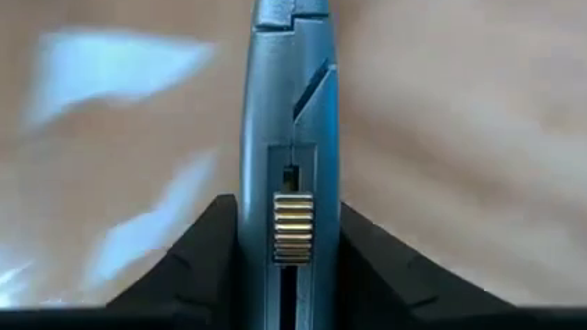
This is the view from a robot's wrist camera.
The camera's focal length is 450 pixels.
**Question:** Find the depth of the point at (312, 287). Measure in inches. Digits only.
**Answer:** 3.2

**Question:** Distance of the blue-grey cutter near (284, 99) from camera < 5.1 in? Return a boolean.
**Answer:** true

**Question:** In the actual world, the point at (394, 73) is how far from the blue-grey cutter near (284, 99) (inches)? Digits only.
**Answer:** 6.6

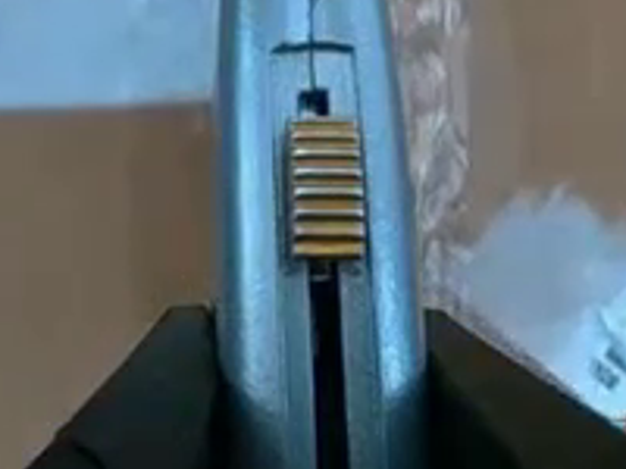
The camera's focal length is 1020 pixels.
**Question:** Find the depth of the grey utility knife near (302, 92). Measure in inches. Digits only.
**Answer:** 3.6

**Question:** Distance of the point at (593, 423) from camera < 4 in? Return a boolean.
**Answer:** true

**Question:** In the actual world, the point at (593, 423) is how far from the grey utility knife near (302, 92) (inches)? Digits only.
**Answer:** 1.5

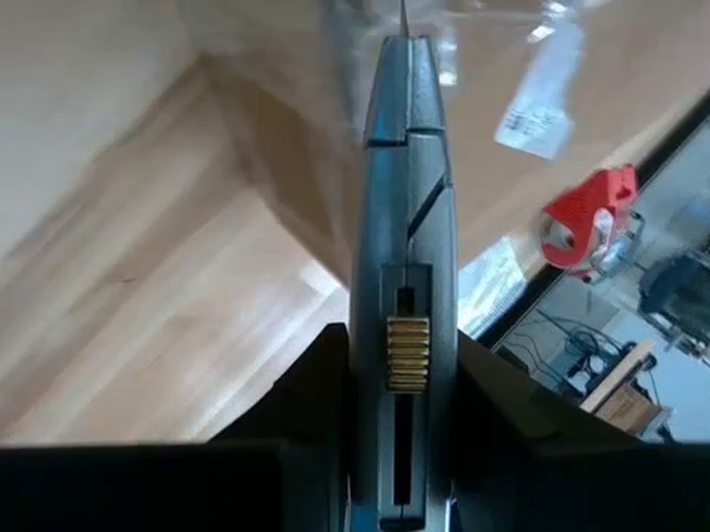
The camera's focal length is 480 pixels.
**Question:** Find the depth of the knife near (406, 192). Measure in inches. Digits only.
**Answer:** 3.1

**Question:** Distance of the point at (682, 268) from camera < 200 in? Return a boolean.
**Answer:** true

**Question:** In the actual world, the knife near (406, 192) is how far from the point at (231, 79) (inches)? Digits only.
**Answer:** 4.8

